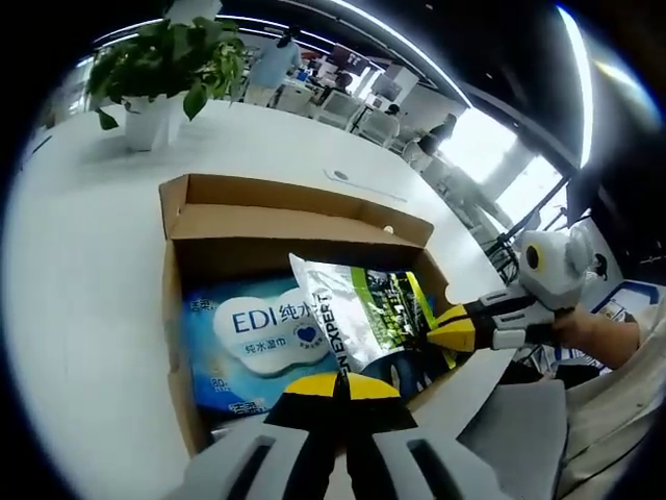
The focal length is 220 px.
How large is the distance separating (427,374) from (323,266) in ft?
0.43

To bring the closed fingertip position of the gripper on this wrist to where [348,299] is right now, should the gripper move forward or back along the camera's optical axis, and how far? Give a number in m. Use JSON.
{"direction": "forward", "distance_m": 0.026}

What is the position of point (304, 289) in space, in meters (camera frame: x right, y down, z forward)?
(-0.023, 0.010, 0.130)

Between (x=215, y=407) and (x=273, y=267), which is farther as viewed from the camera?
(x=273, y=267)

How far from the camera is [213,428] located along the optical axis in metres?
0.10

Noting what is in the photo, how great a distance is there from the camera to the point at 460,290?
47.1 cm

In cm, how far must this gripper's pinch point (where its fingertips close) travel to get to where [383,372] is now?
3.8

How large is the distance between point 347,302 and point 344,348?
0.03 meters

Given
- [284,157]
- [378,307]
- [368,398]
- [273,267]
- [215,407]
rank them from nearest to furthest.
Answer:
[368,398]
[215,407]
[378,307]
[273,267]
[284,157]

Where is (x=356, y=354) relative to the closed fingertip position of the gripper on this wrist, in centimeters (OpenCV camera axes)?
(1.1, 0.1, 0.4)

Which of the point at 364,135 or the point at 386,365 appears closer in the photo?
the point at 386,365

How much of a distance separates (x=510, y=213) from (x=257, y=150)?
182.95 inches

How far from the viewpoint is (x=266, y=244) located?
0.17 m

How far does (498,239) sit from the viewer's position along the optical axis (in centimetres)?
93.8

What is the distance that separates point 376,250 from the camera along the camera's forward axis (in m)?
0.24

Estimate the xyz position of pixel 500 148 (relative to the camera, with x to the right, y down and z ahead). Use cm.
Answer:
(338.2, -265.6, 327.1)

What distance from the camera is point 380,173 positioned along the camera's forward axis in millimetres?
711

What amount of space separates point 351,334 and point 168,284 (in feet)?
0.39

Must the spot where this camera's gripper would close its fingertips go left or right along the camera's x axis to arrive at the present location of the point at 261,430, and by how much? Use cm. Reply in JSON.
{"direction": "left", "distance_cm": 2.3}

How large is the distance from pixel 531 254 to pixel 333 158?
22.73 inches

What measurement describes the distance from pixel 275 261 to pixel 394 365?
0.13 metres

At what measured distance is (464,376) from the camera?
0.30m

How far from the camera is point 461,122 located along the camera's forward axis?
3782 mm

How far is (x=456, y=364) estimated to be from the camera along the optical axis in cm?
20.2

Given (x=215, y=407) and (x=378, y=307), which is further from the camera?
(x=378, y=307)

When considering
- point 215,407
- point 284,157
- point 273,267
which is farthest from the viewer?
point 284,157

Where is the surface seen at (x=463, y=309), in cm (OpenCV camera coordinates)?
(12.2, 3.9, 19.7)
